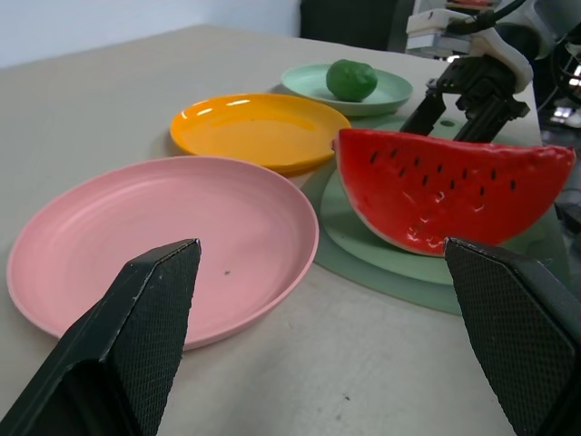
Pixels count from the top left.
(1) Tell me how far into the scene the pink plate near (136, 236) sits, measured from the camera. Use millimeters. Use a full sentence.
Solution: The camera sees the pink plate near (136, 236) at a depth of 255mm.
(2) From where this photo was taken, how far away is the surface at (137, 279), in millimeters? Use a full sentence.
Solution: The camera sees the surface at (137, 279) at a depth of 70mm.
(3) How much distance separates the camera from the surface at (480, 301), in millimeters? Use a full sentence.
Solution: The image puts the surface at (480, 301) at a depth of 84mm.
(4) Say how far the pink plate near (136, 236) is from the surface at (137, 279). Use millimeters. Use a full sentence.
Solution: Between the pink plate near (136, 236) and the surface at (137, 279), the distance is 201mm.
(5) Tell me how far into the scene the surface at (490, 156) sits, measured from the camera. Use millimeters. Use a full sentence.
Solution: The z-distance from the camera to the surface at (490, 156) is 226mm.
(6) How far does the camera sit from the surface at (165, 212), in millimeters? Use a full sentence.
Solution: The distance from the camera to the surface at (165, 212) is 278mm.
